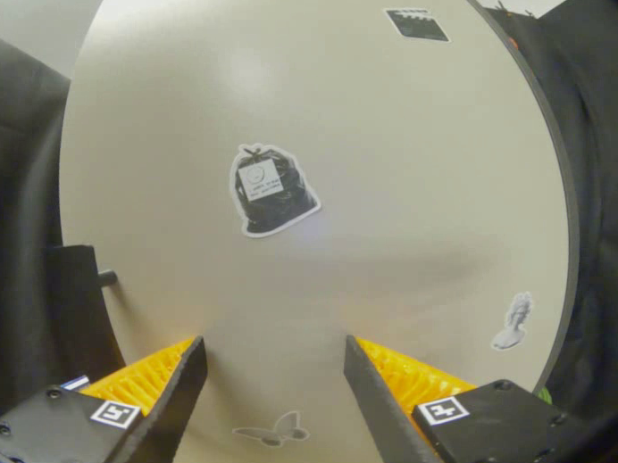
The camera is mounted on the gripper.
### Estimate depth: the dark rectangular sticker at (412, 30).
147 millimetres

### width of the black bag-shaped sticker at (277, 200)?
37 millimetres

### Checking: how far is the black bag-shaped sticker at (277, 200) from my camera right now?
143 millimetres

